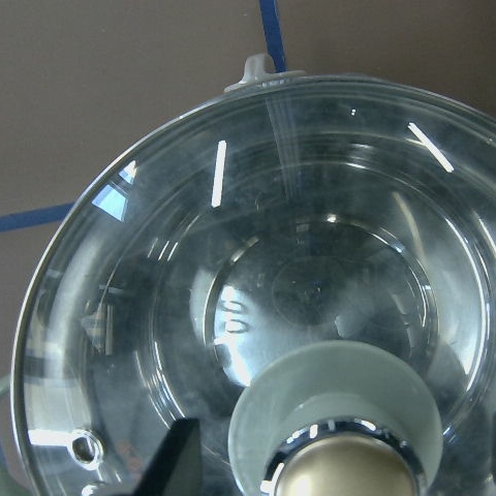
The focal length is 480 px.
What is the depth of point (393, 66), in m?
0.296
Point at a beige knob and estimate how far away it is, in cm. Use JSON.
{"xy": [344, 464], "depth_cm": 12.5}
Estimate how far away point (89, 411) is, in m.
0.193
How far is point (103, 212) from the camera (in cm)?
17.5
